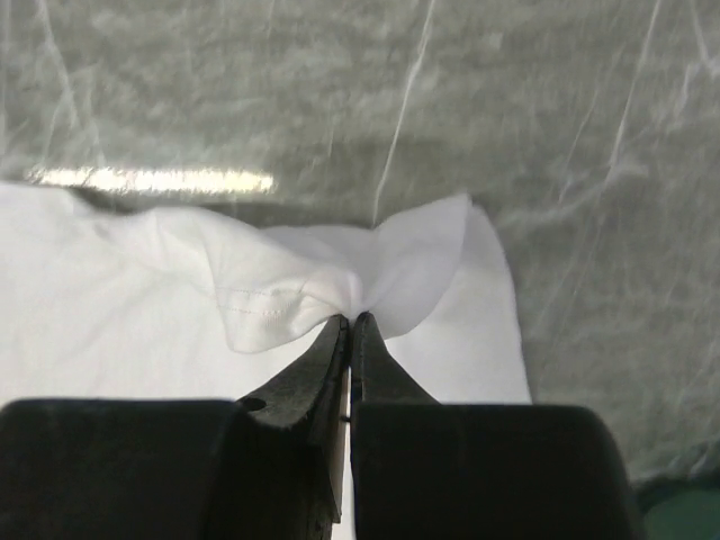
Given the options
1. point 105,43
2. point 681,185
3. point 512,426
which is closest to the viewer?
point 512,426

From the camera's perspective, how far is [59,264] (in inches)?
9.31

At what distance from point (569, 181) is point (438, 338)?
112mm

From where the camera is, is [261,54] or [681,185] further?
[681,185]

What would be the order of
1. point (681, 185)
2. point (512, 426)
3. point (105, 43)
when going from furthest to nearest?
point (681, 185), point (105, 43), point (512, 426)

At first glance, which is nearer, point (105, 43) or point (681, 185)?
point (105, 43)

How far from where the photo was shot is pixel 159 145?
0.23 m

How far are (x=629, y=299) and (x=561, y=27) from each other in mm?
153

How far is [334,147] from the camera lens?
0.23 metres

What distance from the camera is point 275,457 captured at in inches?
1.84

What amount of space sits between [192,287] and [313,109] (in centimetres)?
11.5

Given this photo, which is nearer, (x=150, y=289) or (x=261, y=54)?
(x=261, y=54)

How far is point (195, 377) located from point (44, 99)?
164mm

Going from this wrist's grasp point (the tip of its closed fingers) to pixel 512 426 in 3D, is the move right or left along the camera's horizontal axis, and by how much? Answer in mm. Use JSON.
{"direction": "right", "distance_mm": 16}

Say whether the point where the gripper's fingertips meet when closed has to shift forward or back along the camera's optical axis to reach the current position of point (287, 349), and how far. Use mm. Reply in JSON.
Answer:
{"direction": "forward", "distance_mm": 100}

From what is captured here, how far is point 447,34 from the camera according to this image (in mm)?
223

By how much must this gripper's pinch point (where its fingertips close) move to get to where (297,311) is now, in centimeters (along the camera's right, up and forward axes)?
(-2.2, 0.2, 2.1)

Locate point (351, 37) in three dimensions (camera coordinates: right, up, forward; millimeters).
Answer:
(-9, 116, 221)

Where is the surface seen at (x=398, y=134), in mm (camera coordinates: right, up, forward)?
(16, 70, 231)

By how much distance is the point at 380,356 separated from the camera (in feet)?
0.34

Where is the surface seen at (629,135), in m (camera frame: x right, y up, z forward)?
(0.140, 0.071, 0.236)

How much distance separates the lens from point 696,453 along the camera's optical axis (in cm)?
27.4

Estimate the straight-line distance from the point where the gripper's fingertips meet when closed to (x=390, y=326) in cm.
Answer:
3.0

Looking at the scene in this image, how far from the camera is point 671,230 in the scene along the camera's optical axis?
0.809 feet

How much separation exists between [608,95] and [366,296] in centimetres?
17.6

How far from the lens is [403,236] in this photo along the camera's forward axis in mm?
232

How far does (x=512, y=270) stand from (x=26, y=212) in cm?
26.3
